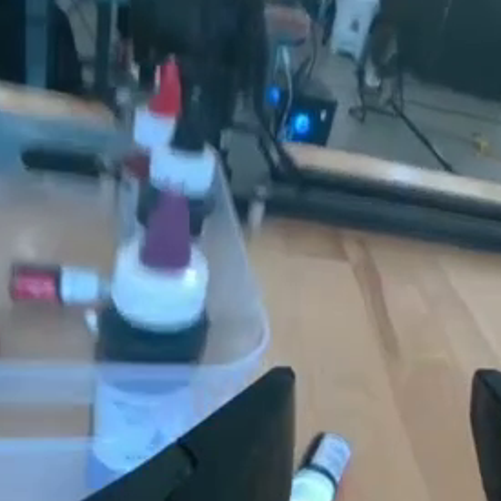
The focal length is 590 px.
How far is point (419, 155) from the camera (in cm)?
372.0
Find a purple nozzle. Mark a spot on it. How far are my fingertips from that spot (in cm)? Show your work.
Where the fingertips would meet: pixel (392, 407), depth ~ 10.9 cm
Purple nozzle: pixel (166, 230), depth ~ 17.0 cm
Forward = object depth - fingertip depth = 17.0 - 10.9 = 6.1 cm
Right of the fingertips ~ -5.9 cm
Down from the fingertips ~ -4.1 cm
Distance = sqrt(forward**2 + right**2 + down**2) = sqrt(6.1**2 + (-5.9)**2 + (-4.1)**2) = 9.4 cm
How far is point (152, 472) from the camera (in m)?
0.067
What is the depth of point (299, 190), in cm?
47.5
